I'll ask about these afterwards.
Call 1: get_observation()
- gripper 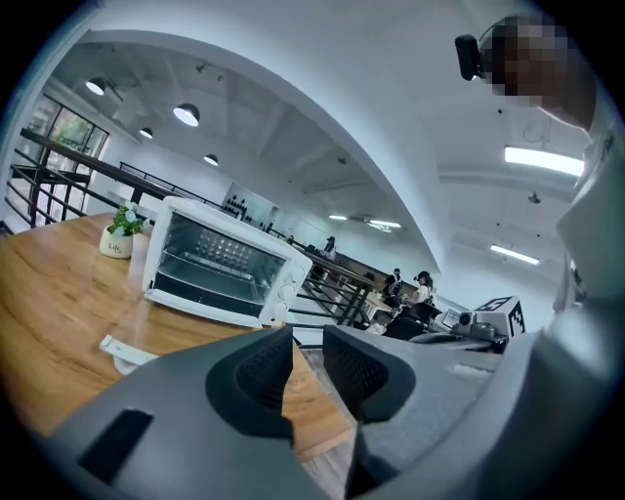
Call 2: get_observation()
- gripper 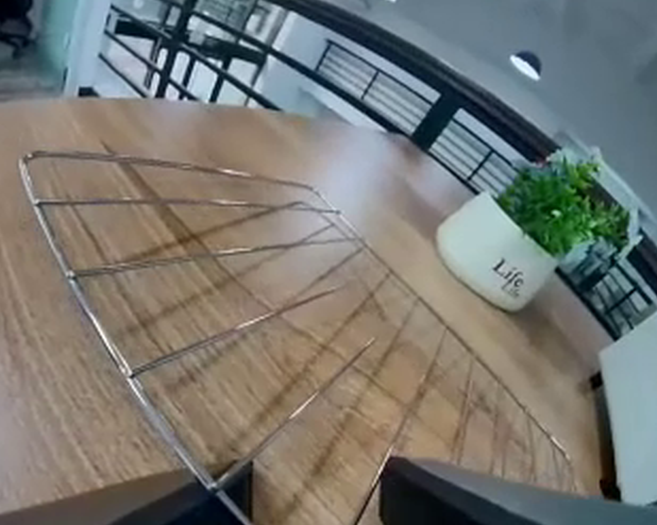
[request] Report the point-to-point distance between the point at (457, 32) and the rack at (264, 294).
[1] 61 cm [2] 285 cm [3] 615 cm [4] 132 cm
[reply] [3] 615 cm
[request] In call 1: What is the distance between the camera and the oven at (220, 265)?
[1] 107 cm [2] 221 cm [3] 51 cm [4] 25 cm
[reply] [3] 51 cm
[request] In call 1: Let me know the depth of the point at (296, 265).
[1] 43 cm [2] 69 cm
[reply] [1] 43 cm
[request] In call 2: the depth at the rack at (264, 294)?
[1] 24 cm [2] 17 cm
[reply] [2] 17 cm
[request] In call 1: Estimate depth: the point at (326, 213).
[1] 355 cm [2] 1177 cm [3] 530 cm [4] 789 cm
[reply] [3] 530 cm
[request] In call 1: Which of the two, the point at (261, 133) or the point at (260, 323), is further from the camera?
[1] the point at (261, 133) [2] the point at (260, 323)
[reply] [1] the point at (261, 133)
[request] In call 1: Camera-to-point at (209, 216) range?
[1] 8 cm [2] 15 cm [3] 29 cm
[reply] [3] 29 cm
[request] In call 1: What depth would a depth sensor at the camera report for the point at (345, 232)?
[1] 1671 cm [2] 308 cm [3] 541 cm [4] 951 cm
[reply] [3] 541 cm
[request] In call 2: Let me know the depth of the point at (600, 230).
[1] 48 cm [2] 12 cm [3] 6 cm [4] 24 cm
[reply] [4] 24 cm
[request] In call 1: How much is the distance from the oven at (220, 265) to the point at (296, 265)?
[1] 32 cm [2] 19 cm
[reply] [1] 32 cm
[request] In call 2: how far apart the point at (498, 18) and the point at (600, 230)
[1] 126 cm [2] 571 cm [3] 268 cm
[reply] [2] 571 cm
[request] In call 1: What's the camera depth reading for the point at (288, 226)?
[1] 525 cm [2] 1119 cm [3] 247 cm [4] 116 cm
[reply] [1] 525 cm
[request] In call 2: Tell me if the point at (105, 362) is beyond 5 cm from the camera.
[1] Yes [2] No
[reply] [1] Yes
